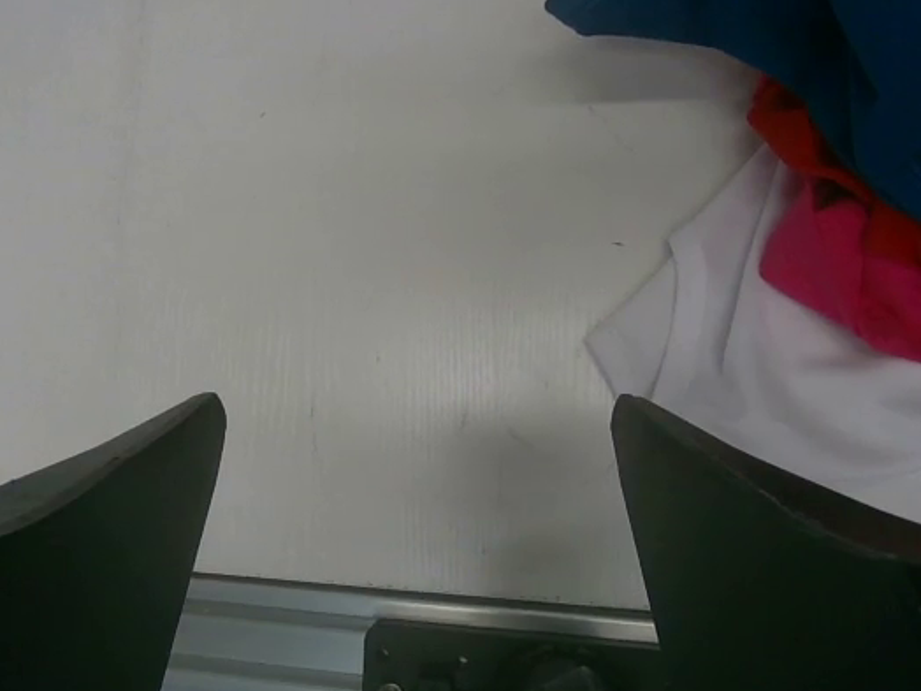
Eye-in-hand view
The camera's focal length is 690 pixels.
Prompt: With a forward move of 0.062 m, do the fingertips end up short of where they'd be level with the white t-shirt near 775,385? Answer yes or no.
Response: Yes

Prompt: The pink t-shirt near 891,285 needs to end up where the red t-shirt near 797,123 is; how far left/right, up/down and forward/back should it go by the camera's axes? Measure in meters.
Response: Left: 0.043 m / up: 0.069 m / back: 0.003 m

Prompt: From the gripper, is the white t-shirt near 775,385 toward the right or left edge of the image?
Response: Right

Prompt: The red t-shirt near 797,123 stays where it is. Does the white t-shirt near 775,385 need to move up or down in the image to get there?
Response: Up

